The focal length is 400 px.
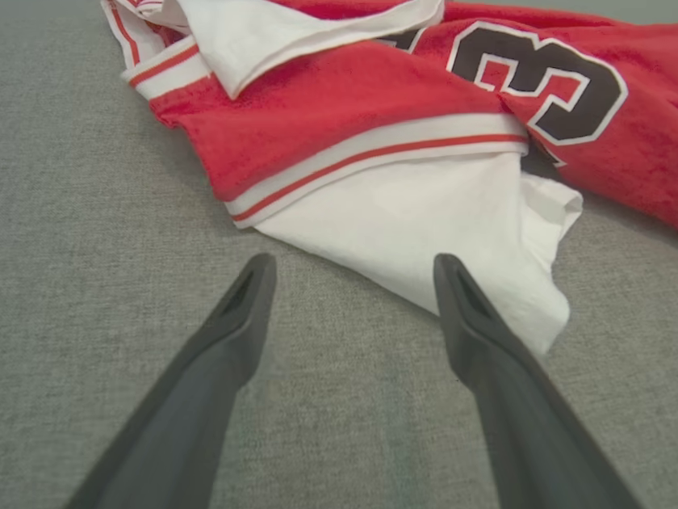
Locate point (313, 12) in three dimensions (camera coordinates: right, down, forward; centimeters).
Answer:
(-1.5, -14.7, 23.3)

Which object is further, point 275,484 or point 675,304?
point 675,304

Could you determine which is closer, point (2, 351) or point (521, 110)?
point (2, 351)

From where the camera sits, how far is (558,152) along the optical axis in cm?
17.4

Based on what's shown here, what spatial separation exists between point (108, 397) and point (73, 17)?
26.8 centimetres

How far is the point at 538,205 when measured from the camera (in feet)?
0.57

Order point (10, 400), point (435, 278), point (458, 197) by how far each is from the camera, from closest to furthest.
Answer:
point (435, 278), point (10, 400), point (458, 197)

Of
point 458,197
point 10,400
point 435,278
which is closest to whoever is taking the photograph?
point 435,278

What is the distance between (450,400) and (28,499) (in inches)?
5.18

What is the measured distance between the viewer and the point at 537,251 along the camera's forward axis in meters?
0.16

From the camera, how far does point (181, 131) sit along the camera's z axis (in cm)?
19.2

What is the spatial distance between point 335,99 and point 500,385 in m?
0.12

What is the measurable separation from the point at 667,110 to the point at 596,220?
0.05m

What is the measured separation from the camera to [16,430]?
0.12 metres

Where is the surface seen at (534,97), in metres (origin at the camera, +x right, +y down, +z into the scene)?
(0.085, -0.069, 0.168)

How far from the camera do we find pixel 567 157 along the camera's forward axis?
0.17 m

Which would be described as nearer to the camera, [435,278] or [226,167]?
[435,278]

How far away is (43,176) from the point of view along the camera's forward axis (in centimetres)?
16.8

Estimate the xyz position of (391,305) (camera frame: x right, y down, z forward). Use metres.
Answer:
(0.020, 0.020, 0.151)

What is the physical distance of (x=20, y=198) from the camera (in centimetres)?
16.1

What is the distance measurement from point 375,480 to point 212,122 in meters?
0.13

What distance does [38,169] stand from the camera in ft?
0.56

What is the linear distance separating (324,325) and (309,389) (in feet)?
0.07
